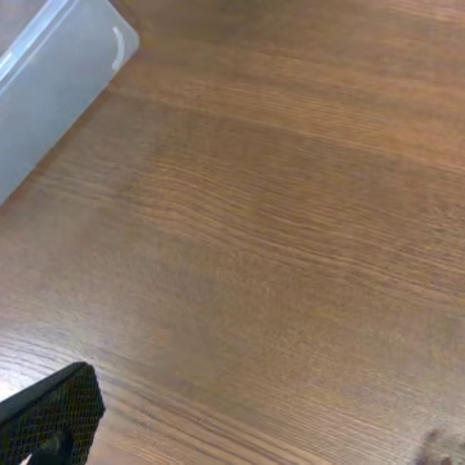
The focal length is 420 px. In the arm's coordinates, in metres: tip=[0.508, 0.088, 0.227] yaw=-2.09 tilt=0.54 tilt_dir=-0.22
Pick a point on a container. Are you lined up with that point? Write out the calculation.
Container: pixel (3, 65)
Where the gripper would land: (349, 303)
Gap right in the picture ≈ -0.228 m
Gap up in the picture ≈ 0.162 m
Picture right, in the arm's axes = (cos(yaw), sin(yaw)) = (cos(-2.09), sin(-2.09)) = (-0.496, -0.868)
Picture up, in the arm's axes = (-sin(yaw), cos(yaw)) = (0.868, -0.496)
Move = gap right * picture right + gap up * picture up = -0.228 * (-0.496, -0.868) + 0.162 * (0.868, -0.496) = (0.254, 0.118) m
Target = tip + move = (0.508, 0.088) + (0.254, 0.118) = (0.762, 0.206) m
Distance to move = sqrt(0.254^2 + 0.118^2) = 0.280 m
Lined up (within 0.02 m)? 0.280 >= 0.02, so no
